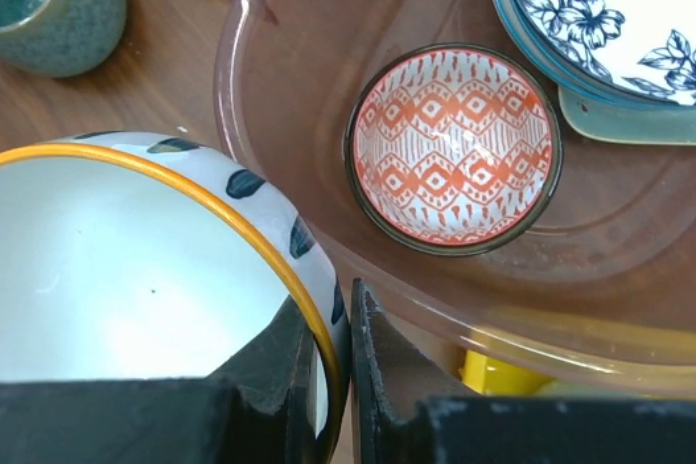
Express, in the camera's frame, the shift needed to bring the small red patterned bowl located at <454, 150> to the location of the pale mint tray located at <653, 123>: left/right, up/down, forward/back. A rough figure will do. 12 centimeters right / 1 centimeter up / 3 centimeters back.
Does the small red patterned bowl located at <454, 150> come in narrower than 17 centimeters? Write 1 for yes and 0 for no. 1
